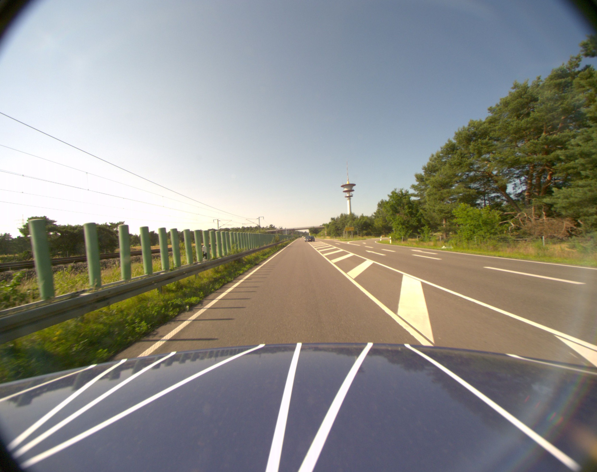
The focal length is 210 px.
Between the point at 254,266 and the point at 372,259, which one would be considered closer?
the point at 254,266

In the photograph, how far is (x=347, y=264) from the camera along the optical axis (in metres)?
11.8

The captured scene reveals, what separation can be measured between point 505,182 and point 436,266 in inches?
738

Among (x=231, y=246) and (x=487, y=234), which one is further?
(x=487, y=234)

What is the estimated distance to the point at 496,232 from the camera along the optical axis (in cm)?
1648

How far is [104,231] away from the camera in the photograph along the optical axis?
4724 centimetres

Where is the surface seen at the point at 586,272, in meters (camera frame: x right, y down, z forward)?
(10.64, 1.26, 7.79)

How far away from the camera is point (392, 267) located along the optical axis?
1005cm

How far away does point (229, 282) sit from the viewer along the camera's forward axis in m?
7.50

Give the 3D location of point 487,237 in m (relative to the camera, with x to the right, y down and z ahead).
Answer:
(14.80, -0.08, 16.53)

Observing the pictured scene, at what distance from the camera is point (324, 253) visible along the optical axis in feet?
63.2

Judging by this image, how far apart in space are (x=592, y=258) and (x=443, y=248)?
31.9 ft

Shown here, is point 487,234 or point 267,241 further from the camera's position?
point 267,241

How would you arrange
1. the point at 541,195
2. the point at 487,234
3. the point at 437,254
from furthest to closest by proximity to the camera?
the point at 541,195 → the point at 487,234 → the point at 437,254

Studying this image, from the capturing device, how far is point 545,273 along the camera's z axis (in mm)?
7824

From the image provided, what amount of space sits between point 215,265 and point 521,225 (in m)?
28.6

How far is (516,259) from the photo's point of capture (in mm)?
11532

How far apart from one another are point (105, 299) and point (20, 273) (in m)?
13.8

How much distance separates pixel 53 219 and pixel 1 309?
56193 mm

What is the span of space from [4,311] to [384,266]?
1204cm

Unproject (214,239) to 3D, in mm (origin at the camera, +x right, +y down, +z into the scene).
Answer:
(-3749, 60, 9191)

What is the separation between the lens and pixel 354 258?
14.5 m

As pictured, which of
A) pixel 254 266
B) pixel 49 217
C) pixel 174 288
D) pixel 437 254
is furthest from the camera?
pixel 49 217
